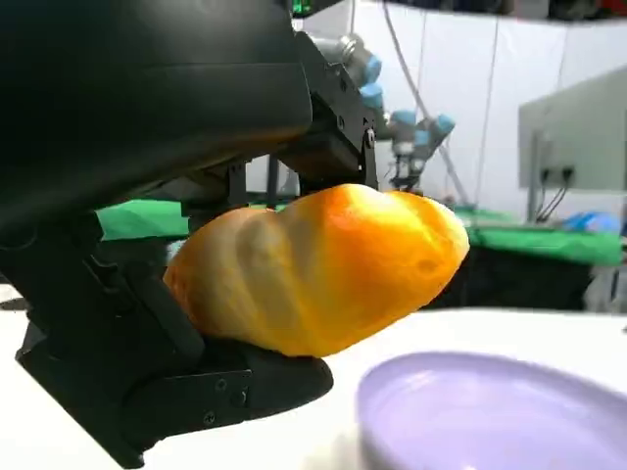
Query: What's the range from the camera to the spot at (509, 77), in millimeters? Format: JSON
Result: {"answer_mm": 1965}
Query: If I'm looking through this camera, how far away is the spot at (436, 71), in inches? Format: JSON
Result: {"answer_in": 77.2}
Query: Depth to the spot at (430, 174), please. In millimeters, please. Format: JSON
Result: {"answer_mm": 1952}
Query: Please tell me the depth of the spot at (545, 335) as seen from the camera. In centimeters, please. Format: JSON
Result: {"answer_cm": 48.2}
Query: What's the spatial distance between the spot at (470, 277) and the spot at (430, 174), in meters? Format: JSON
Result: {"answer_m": 1.184}
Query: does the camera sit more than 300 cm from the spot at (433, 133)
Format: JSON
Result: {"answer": false}
